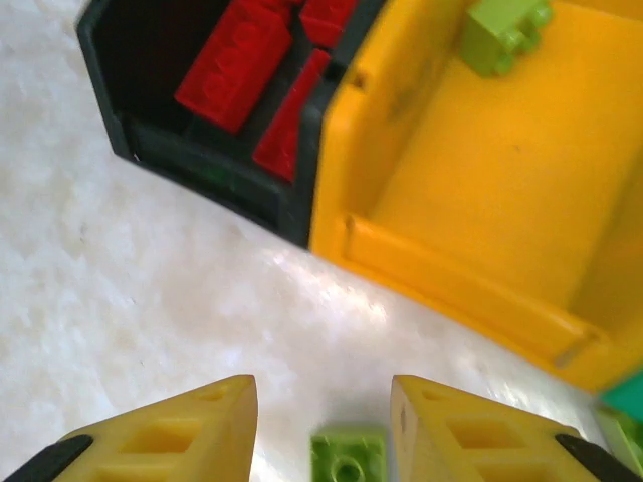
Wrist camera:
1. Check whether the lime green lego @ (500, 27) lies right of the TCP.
Yes
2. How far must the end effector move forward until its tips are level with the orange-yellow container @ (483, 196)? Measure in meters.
0.108 meters
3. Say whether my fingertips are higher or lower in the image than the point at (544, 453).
Higher
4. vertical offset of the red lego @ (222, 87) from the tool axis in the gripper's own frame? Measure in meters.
Up 0.057 meters
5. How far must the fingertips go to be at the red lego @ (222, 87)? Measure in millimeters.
166 millimeters
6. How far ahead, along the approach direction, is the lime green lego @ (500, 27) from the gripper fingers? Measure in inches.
4.8 inches
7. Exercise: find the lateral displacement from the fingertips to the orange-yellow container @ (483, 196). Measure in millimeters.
Right 76 millimeters
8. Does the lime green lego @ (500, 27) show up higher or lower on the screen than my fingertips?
Higher
